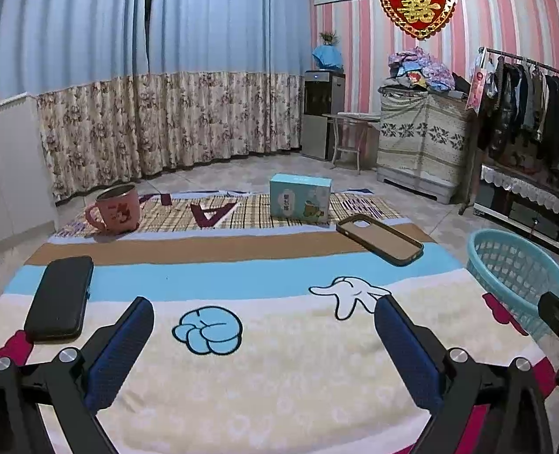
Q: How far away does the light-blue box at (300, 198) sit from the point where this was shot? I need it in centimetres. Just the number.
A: 48.0
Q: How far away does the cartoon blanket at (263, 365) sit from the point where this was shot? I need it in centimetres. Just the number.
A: 21.9
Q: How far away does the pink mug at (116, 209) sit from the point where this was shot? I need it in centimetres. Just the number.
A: 39.3
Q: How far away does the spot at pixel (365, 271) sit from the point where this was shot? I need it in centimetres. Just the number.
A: 35.6
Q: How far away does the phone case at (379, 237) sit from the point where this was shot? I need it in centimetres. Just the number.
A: 43.2
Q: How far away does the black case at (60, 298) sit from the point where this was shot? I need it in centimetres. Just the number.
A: 24.1
